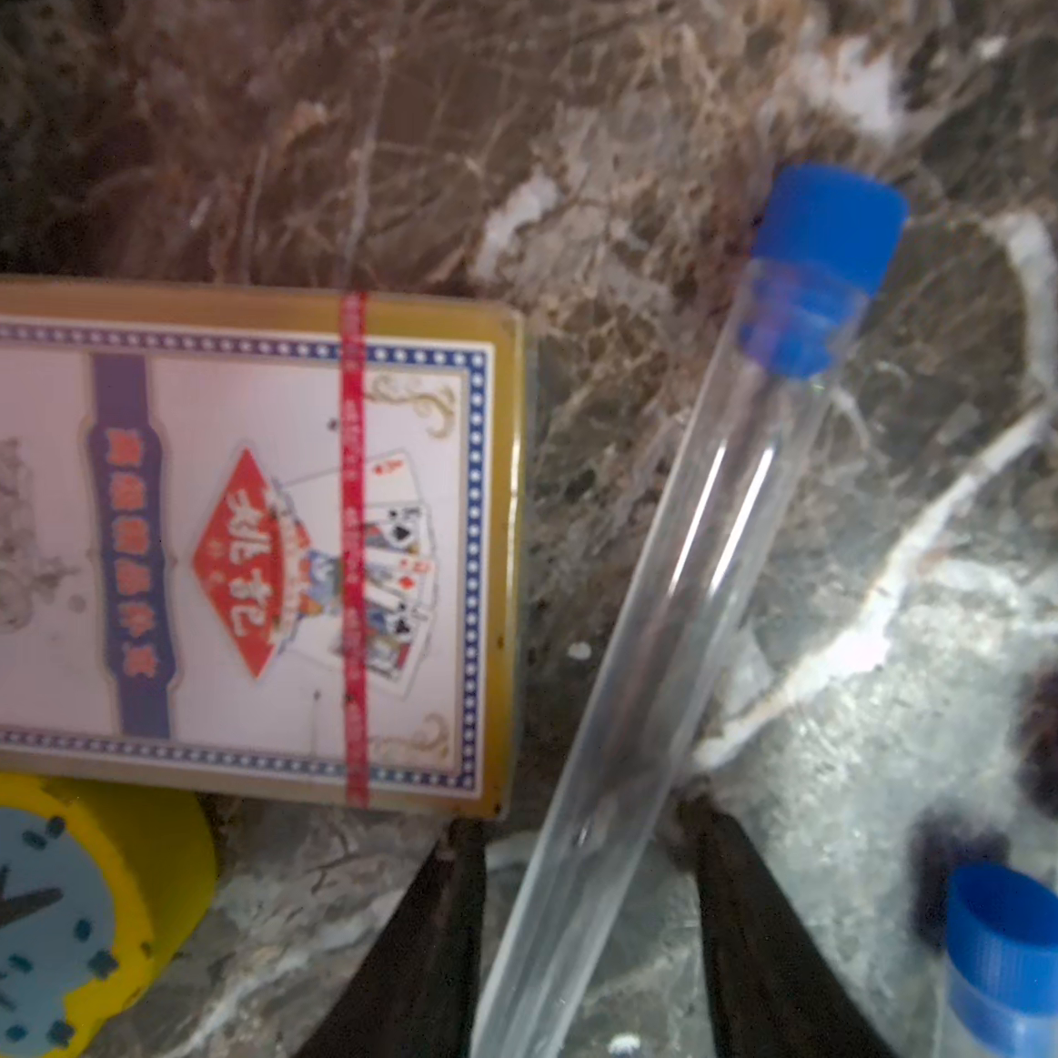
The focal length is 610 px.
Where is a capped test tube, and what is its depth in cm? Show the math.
Location: (680, 571)
Edges: (625, 600), (731, 641)
Apparent size = sqrt((731 - 625)^2 + (641 - 600)^2) = 114 px
Real size ≈ 1.7 cm
Depth = focal length * real size / apparent size = 610 * 1.7 / 114 = 9.1 cm
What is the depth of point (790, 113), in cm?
7.9
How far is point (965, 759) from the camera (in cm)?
9.2
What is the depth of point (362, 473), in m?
0.071
